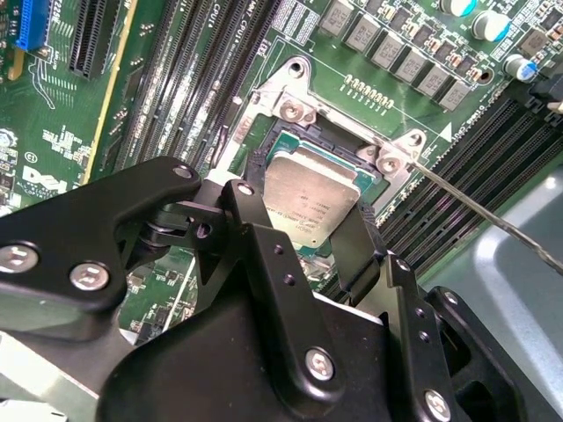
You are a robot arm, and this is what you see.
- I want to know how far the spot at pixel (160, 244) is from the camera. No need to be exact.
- 10 centimetres.
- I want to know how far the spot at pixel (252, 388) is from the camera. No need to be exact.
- 6 centimetres.
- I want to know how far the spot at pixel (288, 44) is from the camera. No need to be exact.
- 12 centimetres.
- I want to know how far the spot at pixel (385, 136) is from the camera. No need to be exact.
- 14 centimetres.
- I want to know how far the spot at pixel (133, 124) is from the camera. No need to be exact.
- 14 centimetres.
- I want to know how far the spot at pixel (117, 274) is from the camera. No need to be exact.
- 7 centimetres.
